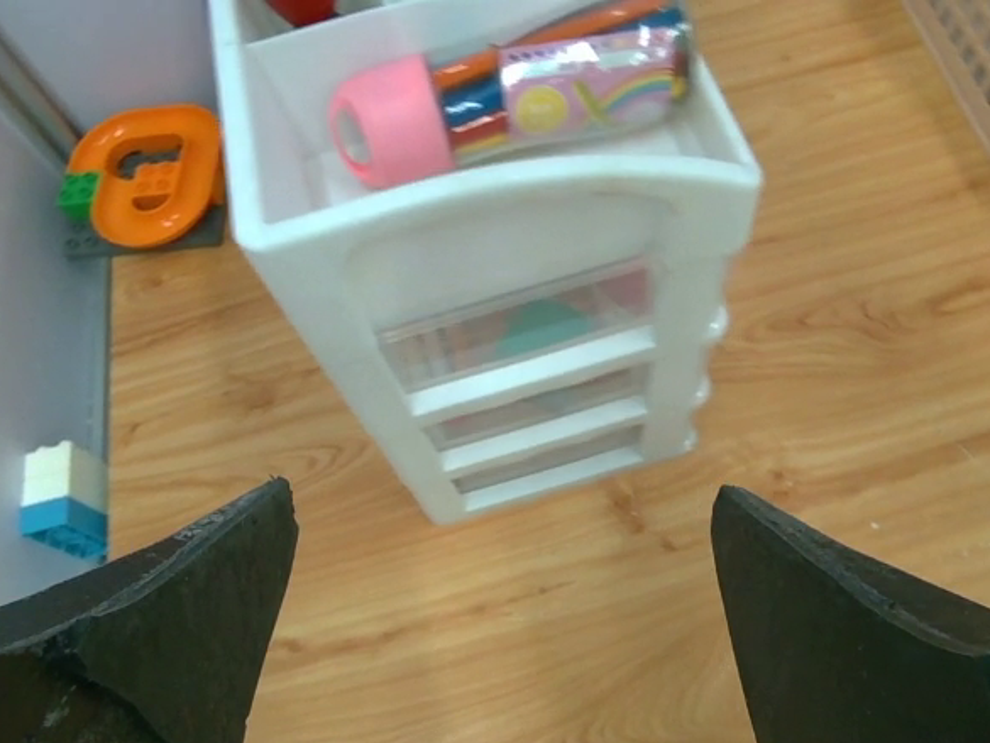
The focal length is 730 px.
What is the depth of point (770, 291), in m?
0.486
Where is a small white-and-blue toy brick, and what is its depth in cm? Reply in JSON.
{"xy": [65, 474], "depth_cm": 47.5}
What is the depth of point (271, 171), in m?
0.238
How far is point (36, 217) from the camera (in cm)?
55.4
